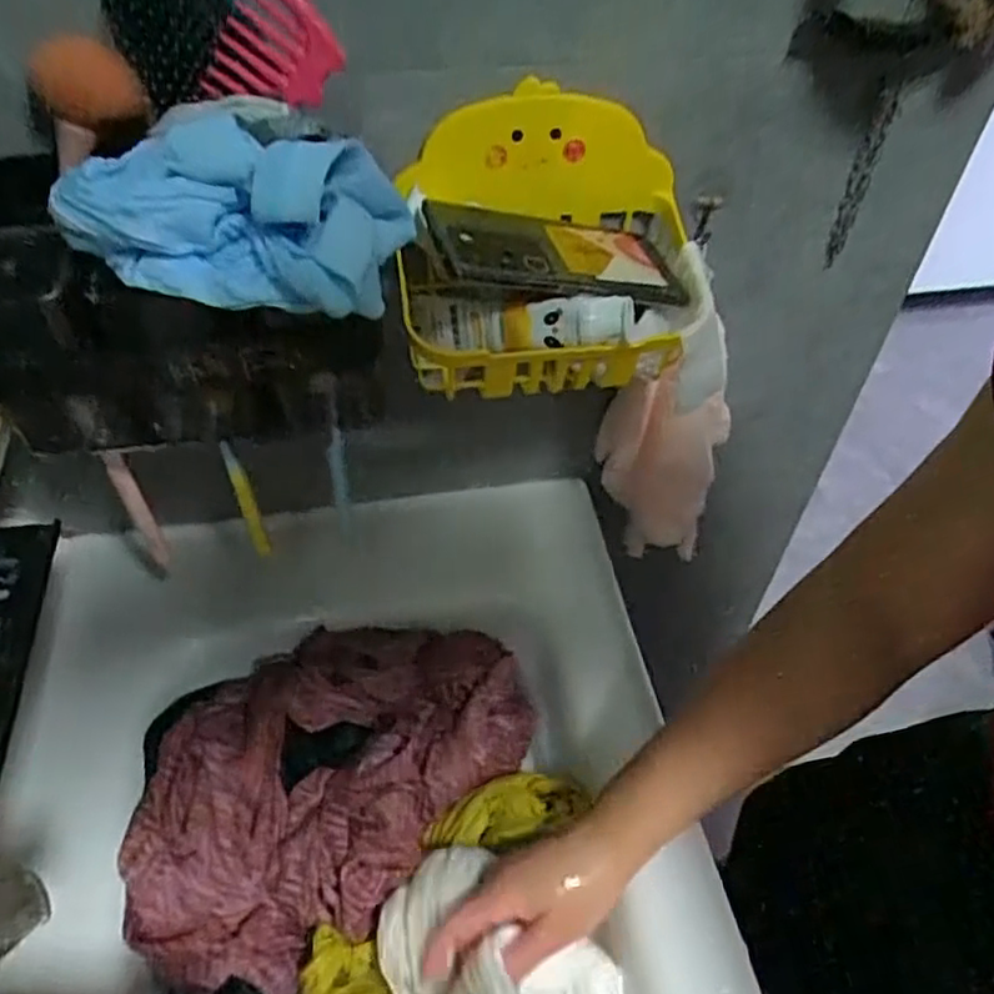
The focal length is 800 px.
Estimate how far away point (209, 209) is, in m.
0.349
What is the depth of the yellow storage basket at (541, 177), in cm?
49.9
